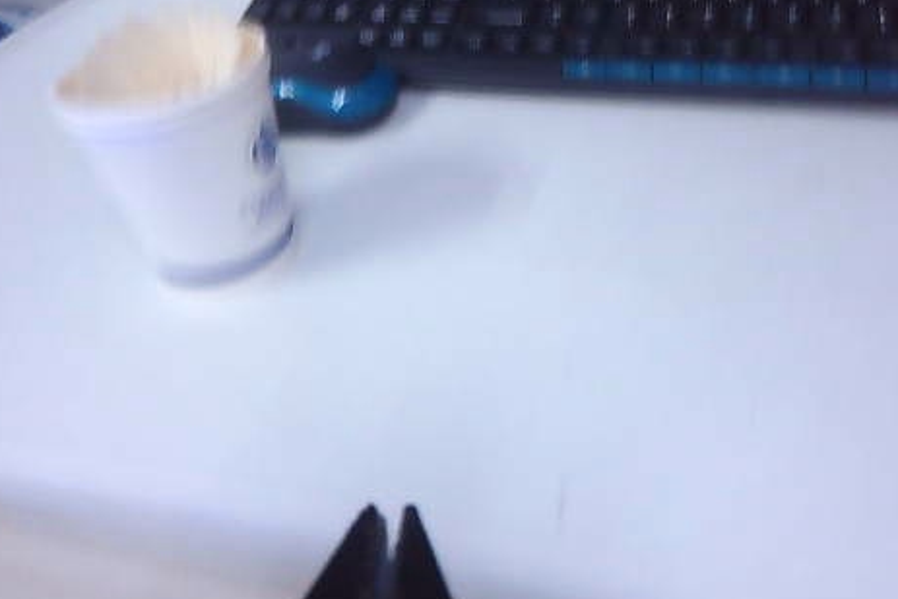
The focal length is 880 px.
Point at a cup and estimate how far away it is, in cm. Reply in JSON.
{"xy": [185, 150], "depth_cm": 29.7}
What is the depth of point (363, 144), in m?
0.432
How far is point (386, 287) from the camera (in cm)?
33.6
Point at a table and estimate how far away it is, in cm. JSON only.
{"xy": [662, 353], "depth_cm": 28.9}
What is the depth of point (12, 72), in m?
0.581
